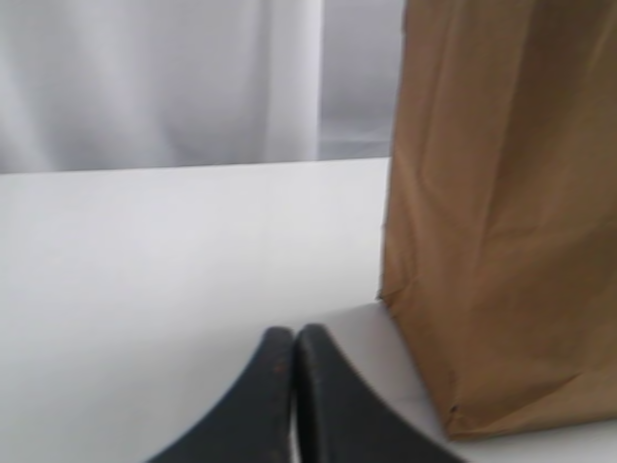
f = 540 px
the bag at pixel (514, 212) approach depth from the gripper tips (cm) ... 13.1
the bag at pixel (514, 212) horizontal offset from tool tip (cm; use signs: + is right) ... +9.8
